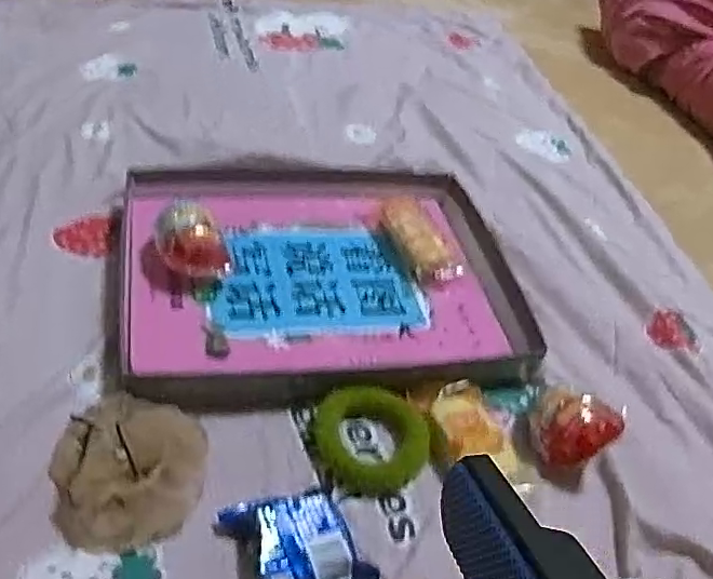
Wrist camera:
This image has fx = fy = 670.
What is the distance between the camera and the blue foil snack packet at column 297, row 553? 13.1 inches.
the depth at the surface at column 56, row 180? 21.6 inches.
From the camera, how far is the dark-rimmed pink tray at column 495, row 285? 21.8 inches.
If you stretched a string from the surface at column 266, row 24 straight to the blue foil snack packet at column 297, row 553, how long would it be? 30.3 inches.
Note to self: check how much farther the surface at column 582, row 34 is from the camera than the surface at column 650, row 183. 16.7 inches.
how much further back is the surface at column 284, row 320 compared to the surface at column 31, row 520 6.5 inches.
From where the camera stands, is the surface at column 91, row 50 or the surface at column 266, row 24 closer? The surface at column 91, row 50.
